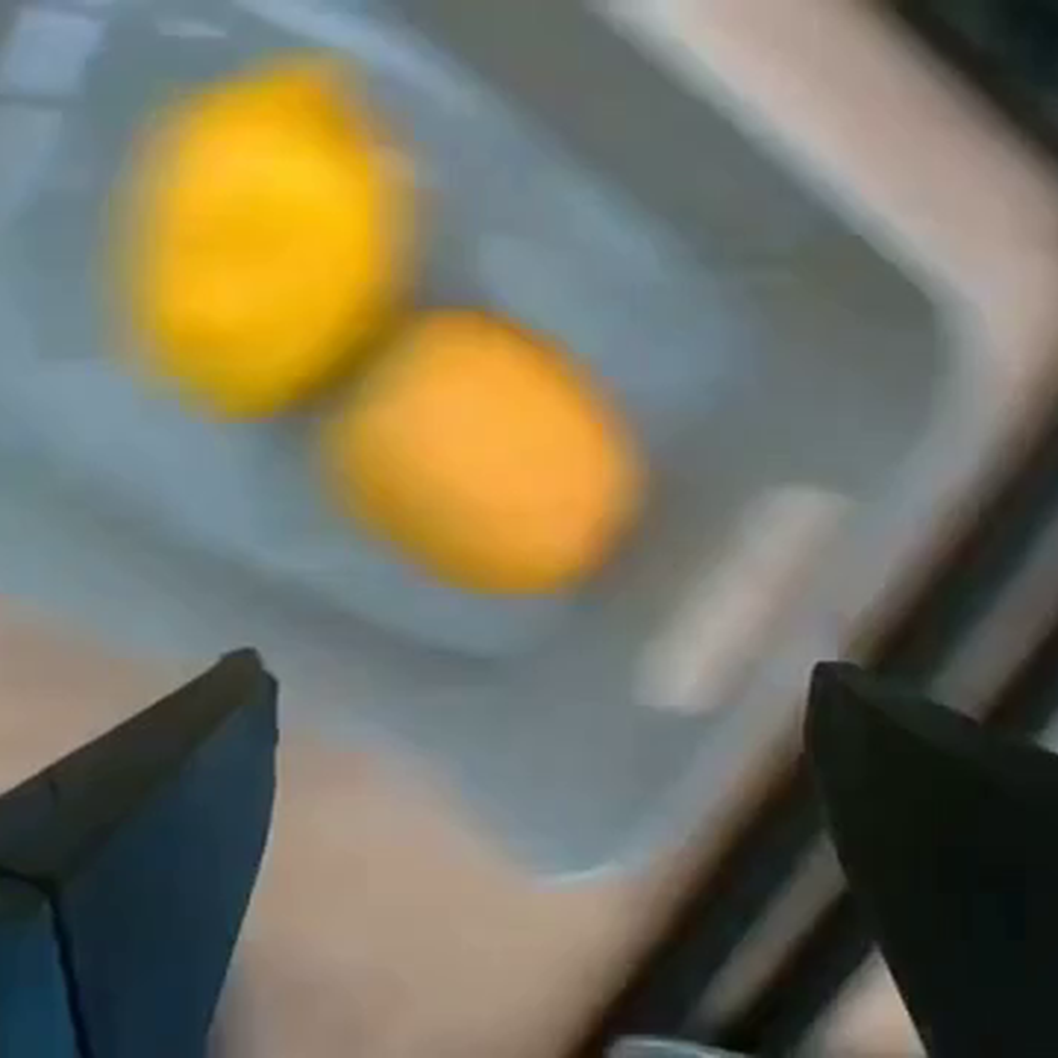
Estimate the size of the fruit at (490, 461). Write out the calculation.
True size ≈ 6.4 cm
Edges: (375, 370), (606, 552)
Size in the image = √((606 − 375)² + (552 − 370)²) = 294 px
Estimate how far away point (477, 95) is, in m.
0.20
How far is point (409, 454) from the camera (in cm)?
18.5
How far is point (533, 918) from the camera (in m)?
0.30
